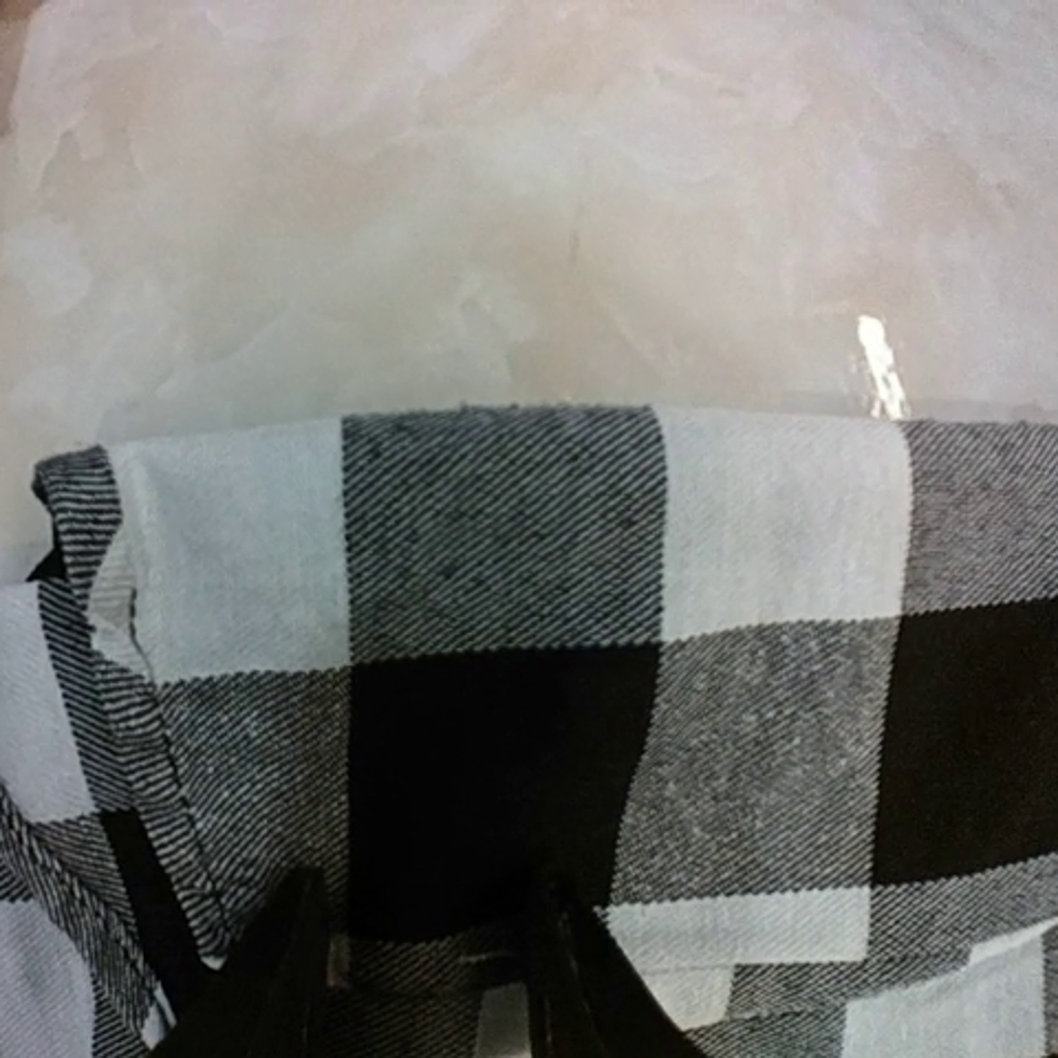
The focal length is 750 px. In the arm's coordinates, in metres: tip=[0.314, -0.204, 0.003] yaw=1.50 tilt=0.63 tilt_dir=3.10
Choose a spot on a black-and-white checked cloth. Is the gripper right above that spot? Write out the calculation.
Black-and-white checked cloth: pixel (790, 677)
Spot straight below the gripper: (426, 905)
Error right in the picture: about 0.046 m
Error up in the picture: about 0.030 m
Picture right, in the arm's axes = (cos(yaw), sin(yaw)) = (cos(1.50), sin(1.50)) = (0.071, 0.997)
Picture up, in the arm's axes = (-sin(yaw), cos(yaw)) = (-0.997, 0.071)
Move = error right * picture right + error up * picture up = 0.046 * (0.071, 0.997) + 0.030 * (-0.997, 0.071) = (-0.027, 0.048) m
Target = tip + move = (0.314, -0.204) + (-0.027, 0.048) = (0.287, -0.156) m
Distance to move = sqrt((-0.027)^2 + 0.048^2) = 0.055 m
Lined up (within 0.02 m)? 0.055 >= 0.02, so no
